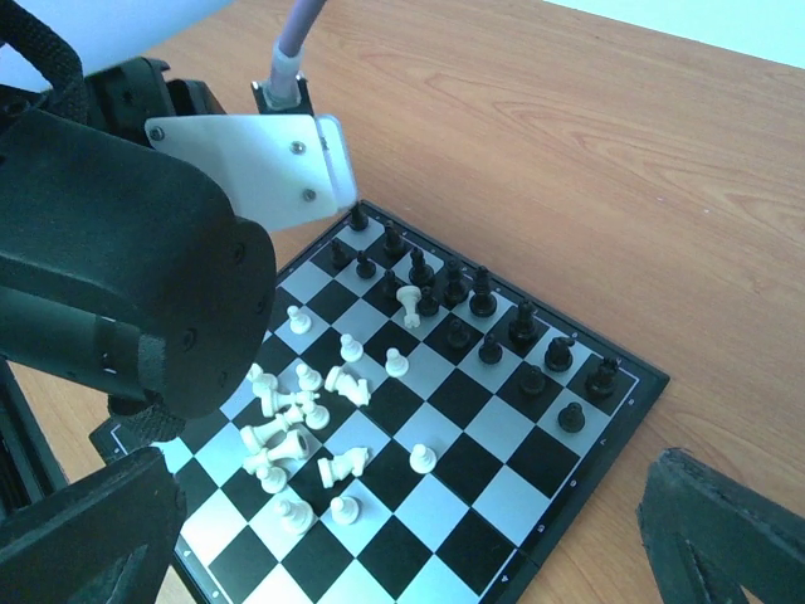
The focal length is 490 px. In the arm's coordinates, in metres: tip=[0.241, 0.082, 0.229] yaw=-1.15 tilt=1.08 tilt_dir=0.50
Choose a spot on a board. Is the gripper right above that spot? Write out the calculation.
Board: pixel (459, 534)
Where the gripper would land: (461, 587)
Offset right in the picture ≈ 0.001 m
Offset up in the picture ≈ 0.026 m
Picture right, in the arm's axes = (cos(yaw), sin(yaw)) = (cos(-1.15), sin(-1.15)) = (0.408, -0.913)
Picture up, in the arm's axes = (-sin(yaw), cos(yaw)) = (0.913, 0.408)
Move = offset right × picture right + offset up × picture up = 0.001 × (0.408, -0.913) + 0.026 × (0.913, 0.408) = (0.024, 0.010) m
Goal = tip + move = (0.241, 0.082) + (0.024, 0.010) = (0.265, 0.092) m
Distance to move = √(0.024² + 0.010²) = 0.026 m
Lined up (within 0.02 m)? 0.026 ≥ 0.02, so no
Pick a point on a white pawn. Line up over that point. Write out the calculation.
White pawn: pixel (395, 361)
Where the gripper would land: (461, 587)
Offset right in the picture ≈ -0.038 m
Offset up in the picture ≈ 0.133 m
Picture right, in the arm's axes = (cos(yaw), sin(yaw)) = (cos(-1.15), sin(-1.15)) = (0.408, -0.913)
Picture up, in the arm's axes = (-sin(yaw), cos(yaw)) = (0.913, 0.408)
Move = offset right × picture right + offset up × picture up = -0.038 × (0.408, -0.913) + 0.133 × (0.913, 0.408) = (0.106, 0.089) m
Goal = tip + move = (0.241, 0.082) + (0.106, 0.089) = (0.347, 0.171) m
Distance to move = √(0.106² + 0.089²) = 0.138 m
Lined up to begin with (within 0.02 m)? 0.138 ≥ 0.02, so no
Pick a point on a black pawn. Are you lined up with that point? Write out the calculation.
Black pawn: pixel (482, 302)
Where the gripper would land: (461, 587)
Offset right in the picture ≈ 0.023 m
Offset up in the picture ≈ 0.175 m
Picture right, in the arm's axes = (cos(yaw), sin(yaw)) = (cos(-1.15), sin(-1.15)) = (0.408, -0.913)
Picture up, in the arm's axes = (-sin(yaw), cos(yaw)) = (0.913, 0.408)
Move = offset right × picture right + offset up × picture up = 0.023 × (0.408, -0.913) + 0.175 × (0.913, 0.408) = (0.169, 0.050) m
Goal = tip + move = (0.241, 0.082) + (0.169, 0.050) = (0.410, 0.132) m
Distance to move = √(0.169² + 0.050²) = 0.176 m
Lined up (within 0.02 m)? 0.176 ≥ 0.02, so no
